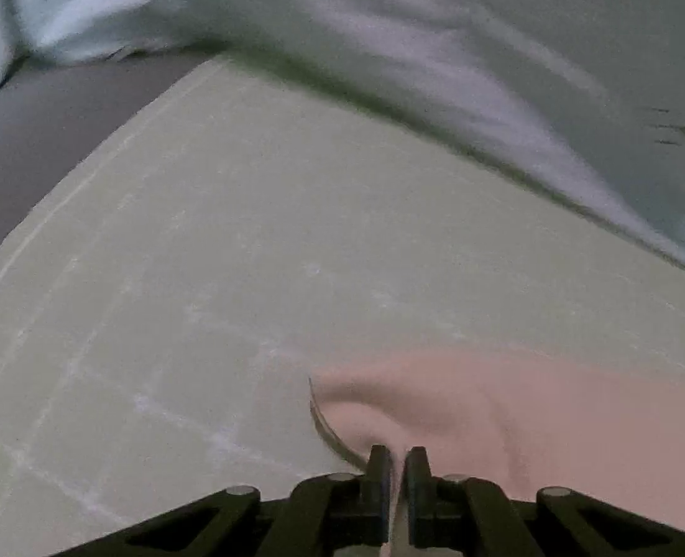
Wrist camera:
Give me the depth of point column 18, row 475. ~0.143 m
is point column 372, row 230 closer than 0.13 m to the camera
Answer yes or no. no
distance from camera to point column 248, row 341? ~0.203 m
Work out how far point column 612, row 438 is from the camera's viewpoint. ~0.192 m
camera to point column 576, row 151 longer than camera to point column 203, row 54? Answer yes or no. no
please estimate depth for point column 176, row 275 ~0.220 m
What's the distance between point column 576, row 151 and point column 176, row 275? ~0.281 m
